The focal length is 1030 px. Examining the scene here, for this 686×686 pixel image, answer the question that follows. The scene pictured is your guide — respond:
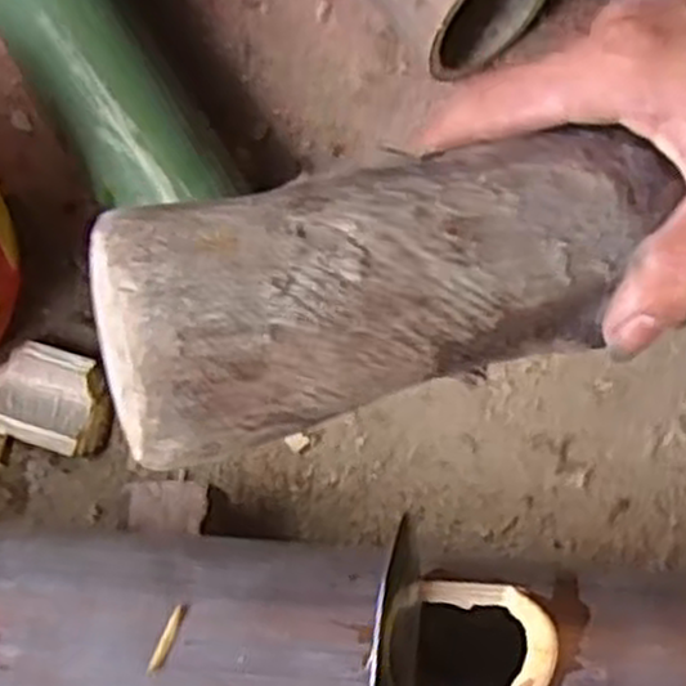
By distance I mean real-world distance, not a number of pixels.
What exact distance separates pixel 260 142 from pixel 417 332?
0.902ft

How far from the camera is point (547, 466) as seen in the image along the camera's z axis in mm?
502

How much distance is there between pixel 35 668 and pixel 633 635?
22.2 cm

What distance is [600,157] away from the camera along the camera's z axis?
29.5 cm

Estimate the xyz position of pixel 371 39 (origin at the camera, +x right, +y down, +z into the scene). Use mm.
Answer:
(14, -151, 557)

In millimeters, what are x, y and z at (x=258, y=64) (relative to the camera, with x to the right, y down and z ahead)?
(-44, -137, 550)

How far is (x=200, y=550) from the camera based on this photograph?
0.386 meters

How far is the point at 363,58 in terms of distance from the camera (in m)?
0.554

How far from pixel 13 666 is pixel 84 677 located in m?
0.025

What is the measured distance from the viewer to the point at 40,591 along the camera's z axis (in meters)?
0.355

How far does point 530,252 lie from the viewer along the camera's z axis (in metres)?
0.281

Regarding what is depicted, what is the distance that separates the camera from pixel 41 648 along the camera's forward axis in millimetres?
350

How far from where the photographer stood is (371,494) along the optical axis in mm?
481

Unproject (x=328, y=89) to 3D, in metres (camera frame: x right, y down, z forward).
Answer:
(-0.008, -0.124, 0.546)

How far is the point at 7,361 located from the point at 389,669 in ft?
0.801

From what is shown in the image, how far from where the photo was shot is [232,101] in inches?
21.11

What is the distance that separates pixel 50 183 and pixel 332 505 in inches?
8.40

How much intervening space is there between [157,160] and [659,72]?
242 millimetres
